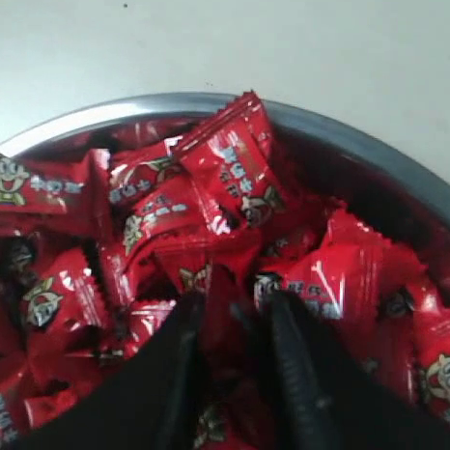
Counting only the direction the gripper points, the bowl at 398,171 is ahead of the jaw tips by 17 millimetres.
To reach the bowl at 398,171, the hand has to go right.
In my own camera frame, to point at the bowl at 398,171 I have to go up.
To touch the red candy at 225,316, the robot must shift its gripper 3 millimetres left, 8 millimetres up and 8 millimetres back.
